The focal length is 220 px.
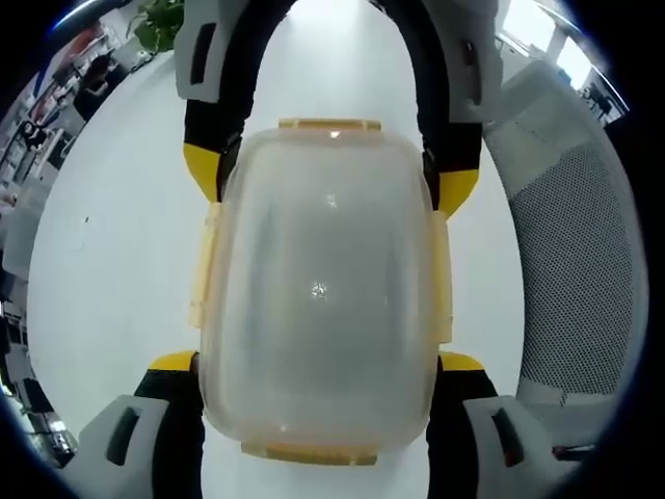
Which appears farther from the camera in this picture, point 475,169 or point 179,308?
point 179,308

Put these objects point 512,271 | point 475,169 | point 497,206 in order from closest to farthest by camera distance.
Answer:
point 475,169, point 512,271, point 497,206

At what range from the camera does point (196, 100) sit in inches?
2.44

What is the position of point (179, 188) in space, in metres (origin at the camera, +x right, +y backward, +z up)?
(-0.158, -0.192, 0.068)

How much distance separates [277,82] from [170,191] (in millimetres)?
208

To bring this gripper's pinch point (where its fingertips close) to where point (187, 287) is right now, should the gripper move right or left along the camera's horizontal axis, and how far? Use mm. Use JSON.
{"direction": "left", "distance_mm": 117}

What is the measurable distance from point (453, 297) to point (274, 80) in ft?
1.143

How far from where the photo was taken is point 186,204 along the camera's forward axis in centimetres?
18.6

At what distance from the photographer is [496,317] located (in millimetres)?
146

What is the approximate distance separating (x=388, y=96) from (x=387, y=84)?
0.034m

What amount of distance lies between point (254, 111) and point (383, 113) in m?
0.156

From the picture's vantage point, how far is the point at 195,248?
172mm

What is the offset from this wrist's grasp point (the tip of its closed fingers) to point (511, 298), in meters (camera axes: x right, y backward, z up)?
(0.179, -0.025, 0.006)

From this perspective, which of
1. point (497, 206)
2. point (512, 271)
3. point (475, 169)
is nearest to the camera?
point (475, 169)

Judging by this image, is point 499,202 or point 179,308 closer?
point 179,308

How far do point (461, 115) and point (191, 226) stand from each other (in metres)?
0.215

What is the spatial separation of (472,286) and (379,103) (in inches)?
8.97

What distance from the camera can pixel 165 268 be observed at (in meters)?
0.167

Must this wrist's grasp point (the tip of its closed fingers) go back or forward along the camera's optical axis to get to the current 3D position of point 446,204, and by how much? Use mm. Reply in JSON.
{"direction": "back", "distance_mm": 28}

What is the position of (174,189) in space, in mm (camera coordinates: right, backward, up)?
(-166, -192, 68)

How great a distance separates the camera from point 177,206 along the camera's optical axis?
18.5 centimetres

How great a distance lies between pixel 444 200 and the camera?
95mm

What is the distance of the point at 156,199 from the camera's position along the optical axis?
190 mm

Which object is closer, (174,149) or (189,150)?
(189,150)

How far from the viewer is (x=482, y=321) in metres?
0.146

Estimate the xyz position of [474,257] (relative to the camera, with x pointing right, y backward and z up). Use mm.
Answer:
(131, -163, -5)

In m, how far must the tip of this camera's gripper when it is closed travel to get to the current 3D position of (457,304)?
0.113
